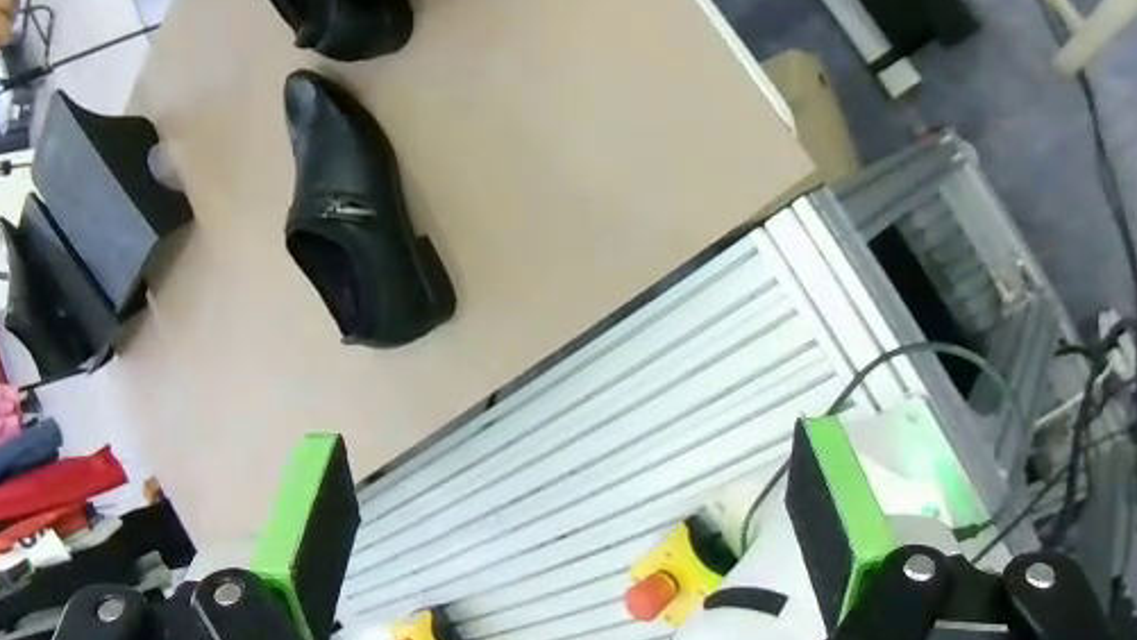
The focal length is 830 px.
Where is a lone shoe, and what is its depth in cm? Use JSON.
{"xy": [359, 219], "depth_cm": 65.8}
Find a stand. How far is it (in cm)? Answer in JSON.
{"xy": [94, 205], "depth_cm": 95.4}
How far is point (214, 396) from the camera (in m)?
1.023
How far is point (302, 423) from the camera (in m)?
0.893
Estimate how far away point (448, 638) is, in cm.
102.8
